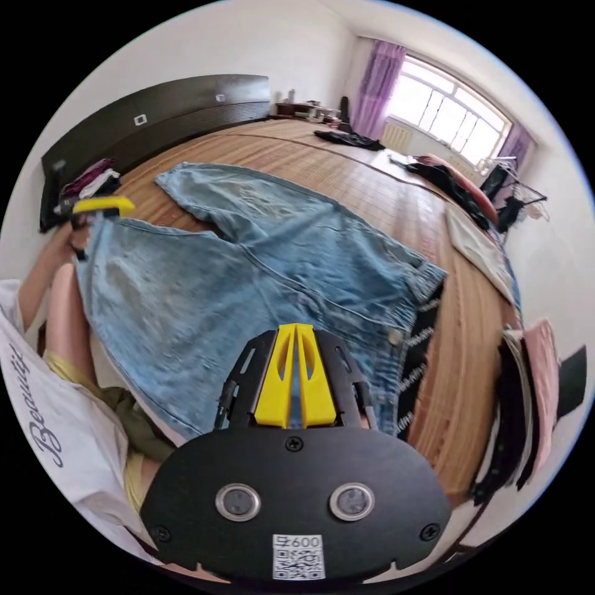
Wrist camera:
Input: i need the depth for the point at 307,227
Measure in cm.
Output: Somewhere near 49.7 cm.
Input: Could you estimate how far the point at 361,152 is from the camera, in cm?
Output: The camera is 100.9 cm from the point at 361,152.
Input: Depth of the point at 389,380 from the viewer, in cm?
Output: The depth is 28.6 cm.
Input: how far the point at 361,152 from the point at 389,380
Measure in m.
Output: It comes to 1.554 m.
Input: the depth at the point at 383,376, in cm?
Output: It's 29.4 cm away.
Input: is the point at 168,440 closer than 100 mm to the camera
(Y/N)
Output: N
